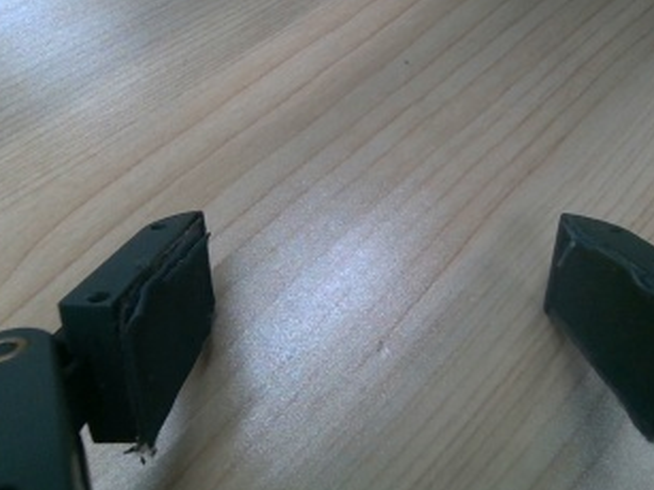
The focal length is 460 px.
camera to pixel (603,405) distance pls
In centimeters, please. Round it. 9 cm
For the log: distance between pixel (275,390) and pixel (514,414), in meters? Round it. 0.05 m
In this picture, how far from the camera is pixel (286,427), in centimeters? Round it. 10 cm
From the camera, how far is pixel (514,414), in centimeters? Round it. 9 cm
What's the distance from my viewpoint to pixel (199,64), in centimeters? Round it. 14 cm
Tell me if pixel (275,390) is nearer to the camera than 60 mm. No
